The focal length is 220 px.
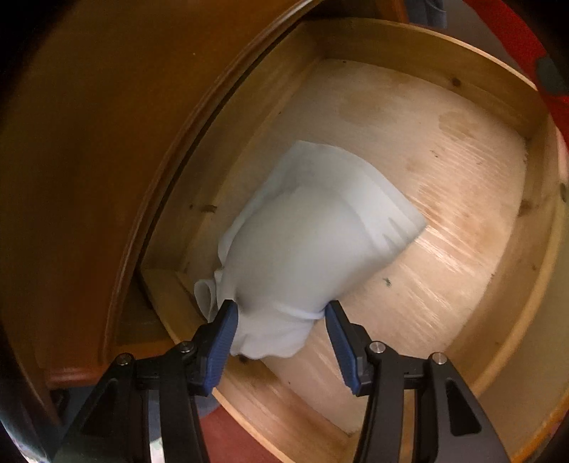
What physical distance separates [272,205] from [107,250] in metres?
0.09

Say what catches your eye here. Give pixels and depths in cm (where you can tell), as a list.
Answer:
- white folded underwear (309, 246): 10.7 cm
- drawer (445, 46)

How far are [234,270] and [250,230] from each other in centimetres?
2.6

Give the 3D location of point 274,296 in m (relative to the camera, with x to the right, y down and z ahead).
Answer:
(-0.004, 0.027, 0.112)

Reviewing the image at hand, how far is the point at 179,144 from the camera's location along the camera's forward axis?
3.11 inches

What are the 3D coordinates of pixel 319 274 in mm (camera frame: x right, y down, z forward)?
(19, 14, 107)

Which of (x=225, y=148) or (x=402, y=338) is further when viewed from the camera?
(x=225, y=148)

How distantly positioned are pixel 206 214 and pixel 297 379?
19.7 centimetres

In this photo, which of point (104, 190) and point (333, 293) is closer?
point (104, 190)

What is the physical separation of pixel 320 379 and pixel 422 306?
0.10 meters

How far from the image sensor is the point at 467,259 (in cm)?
12.0

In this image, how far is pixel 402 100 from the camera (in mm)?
153

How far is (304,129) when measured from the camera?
0.20 meters

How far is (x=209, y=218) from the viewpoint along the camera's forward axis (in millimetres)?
240

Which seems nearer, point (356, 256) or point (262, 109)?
point (356, 256)

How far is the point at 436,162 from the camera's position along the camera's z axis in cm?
13.7

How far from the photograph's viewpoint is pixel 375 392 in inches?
2.04

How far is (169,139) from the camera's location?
7.2 cm
